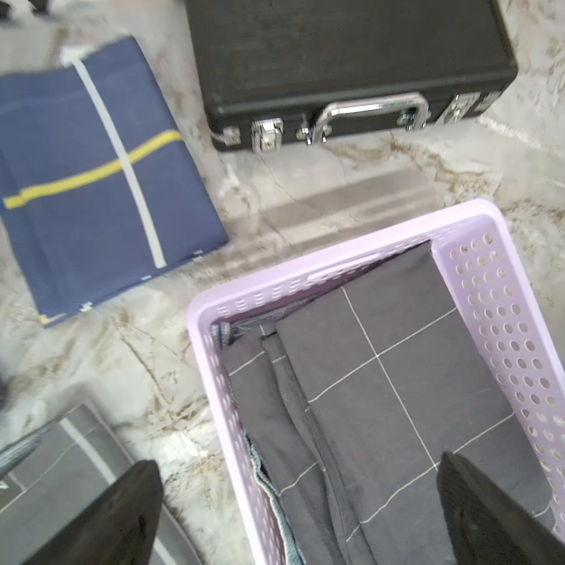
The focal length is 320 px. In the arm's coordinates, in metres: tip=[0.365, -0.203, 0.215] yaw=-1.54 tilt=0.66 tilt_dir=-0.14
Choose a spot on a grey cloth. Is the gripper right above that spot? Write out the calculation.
Grey cloth: at (379, 375)
Spot straight below the gripper: (275, 394)
Offset right in the image ≈ 0.083 m
Offset up in the image ≈ 0.012 m
Image right, in the arm's axes = (cos(yaw), sin(yaw)) = (cos(-1.54), sin(-1.54)) = (0.031, -1.000)
Image up, in the arm's axes = (-sin(yaw), cos(yaw)) = (1.000, 0.031)
Move = offset right * image right + offset up * image up = 0.083 * (0.031, -1.000) + 0.012 * (1.000, 0.031) = (0.015, -0.083) m
Goal = tip + move = (0.365, -0.203) + (0.015, -0.083) = (0.380, -0.286) m
Length of the move = sqrt(0.015^2 + (-0.083)^2) = 0.084 m
Lined up (within 0.02 m)? 0.084 >= 0.02, so no
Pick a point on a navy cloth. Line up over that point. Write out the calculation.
Navy cloth: at (30, 120)
Spot straight below the gripper: (275, 394)
Offset right in the image ≈ -0.220 m
Offset up in the image ≈ 0.223 m
Image right, in the arm's axes = (cos(yaw), sin(yaw)) = (cos(-1.54), sin(-1.54)) = (0.031, -1.000)
Image up, in the arm's axes = (-sin(yaw), cos(yaw)) = (1.000, 0.031)
Move = offset right * image right + offset up * image up = -0.220 * (0.031, -1.000) + 0.223 * (1.000, 0.031) = (0.216, 0.227) m
Goal = tip + move = (0.365, -0.203) + (0.216, 0.227) = (0.581, 0.024) m
Length of the move = sqrt(0.216^2 + 0.227^2) = 0.313 m
Lined up to begin with (within 0.02 m)? 0.313 >= 0.02, so no
